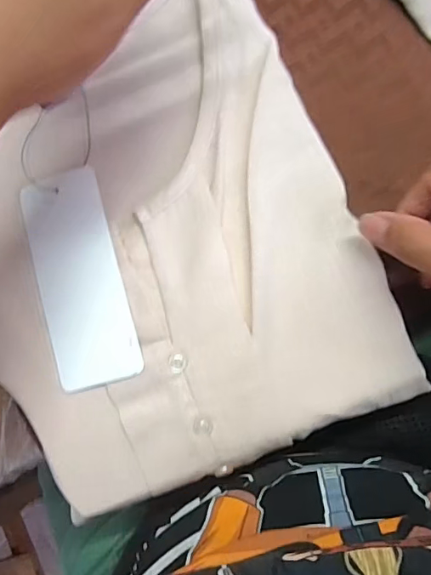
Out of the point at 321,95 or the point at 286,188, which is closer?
the point at 286,188

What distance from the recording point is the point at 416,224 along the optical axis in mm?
227

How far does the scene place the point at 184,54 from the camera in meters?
0.291

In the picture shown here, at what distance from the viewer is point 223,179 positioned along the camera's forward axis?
0.267 meters

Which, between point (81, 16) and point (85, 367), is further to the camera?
point (85, 367)

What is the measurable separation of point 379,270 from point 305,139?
7.9cm

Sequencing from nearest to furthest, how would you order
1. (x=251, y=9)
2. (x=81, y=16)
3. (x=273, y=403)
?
(x=81, y=16)
(x=273, y=403)
(x=251, y=9)

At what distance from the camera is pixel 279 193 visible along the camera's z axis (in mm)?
263

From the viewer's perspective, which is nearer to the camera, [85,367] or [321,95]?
[85,367]

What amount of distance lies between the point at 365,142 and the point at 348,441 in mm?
183

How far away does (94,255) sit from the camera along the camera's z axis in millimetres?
268

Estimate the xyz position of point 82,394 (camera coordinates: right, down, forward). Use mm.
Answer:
(-72, 58, 258)

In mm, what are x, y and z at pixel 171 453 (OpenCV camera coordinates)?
(-24, 89, 255)

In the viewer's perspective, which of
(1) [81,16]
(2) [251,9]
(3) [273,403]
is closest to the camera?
(1) [81,16]

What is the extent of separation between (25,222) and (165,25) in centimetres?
14.0

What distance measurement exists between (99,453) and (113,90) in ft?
0.680

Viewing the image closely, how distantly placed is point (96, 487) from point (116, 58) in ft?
0.807

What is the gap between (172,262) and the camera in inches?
10.36

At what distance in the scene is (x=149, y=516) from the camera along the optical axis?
36.3 cm

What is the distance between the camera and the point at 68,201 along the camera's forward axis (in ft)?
0.901

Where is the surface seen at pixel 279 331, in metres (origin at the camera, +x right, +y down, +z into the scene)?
(0.033, 0.023, 0.255)

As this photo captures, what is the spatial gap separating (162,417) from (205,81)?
18.7cm

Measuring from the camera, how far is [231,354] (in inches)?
10.03
